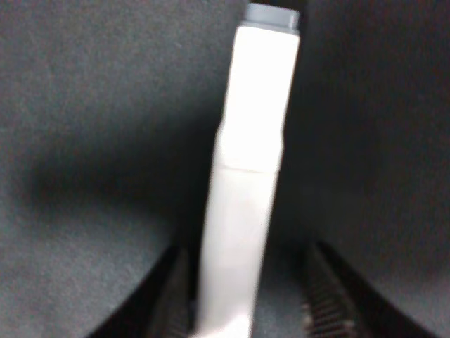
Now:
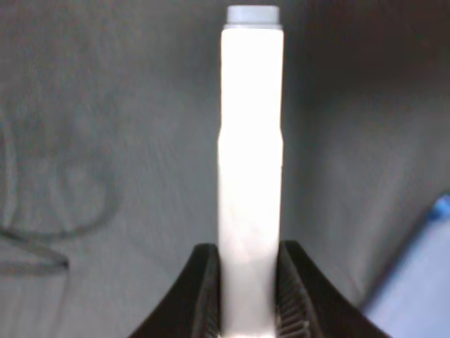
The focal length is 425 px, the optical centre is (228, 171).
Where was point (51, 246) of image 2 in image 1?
out of view
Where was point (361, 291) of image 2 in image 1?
out of view
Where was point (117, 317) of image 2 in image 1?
out of view
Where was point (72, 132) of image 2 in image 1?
out of view
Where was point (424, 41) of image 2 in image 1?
out of view
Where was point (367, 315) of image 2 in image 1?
out of view
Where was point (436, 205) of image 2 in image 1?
out of view
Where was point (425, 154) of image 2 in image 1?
out of view
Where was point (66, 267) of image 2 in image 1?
out of view
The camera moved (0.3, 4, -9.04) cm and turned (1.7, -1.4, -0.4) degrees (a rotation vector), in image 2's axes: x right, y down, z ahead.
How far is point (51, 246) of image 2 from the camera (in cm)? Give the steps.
Same point in image 1: out of view, so can't triangulate
Estimated depth ≈ 22.1 cm
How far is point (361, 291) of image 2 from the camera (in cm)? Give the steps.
Same point in image 1: out of view, so can't triangulate
Estimated depth ≈ 21.6 cm
